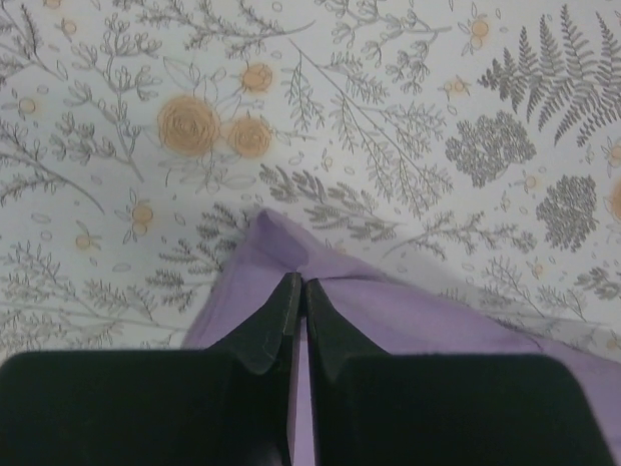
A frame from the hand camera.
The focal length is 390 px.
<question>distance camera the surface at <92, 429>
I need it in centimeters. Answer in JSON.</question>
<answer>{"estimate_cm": 2.9}</answer>
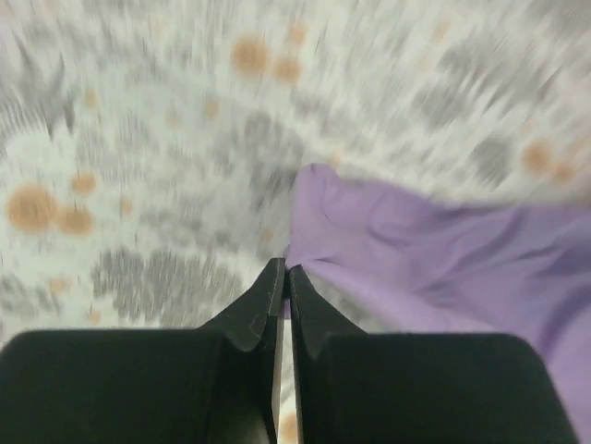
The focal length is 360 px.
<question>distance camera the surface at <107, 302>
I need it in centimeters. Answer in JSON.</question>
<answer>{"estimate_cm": 34.9}</answer>
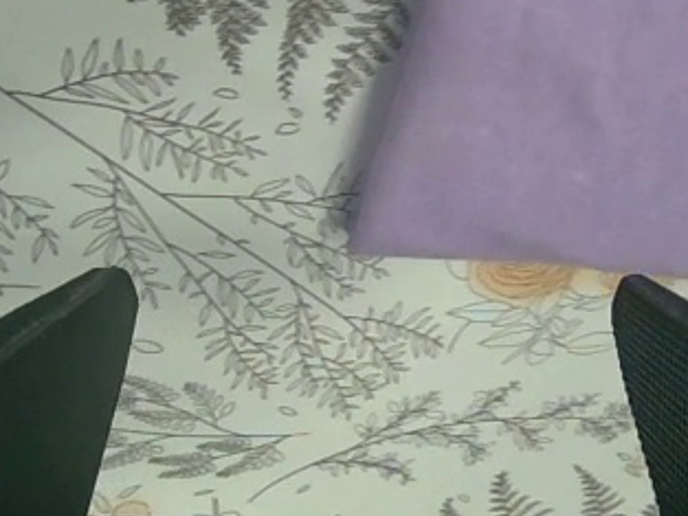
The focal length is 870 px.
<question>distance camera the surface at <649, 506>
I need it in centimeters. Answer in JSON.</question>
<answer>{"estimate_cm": 32.4}</answer>
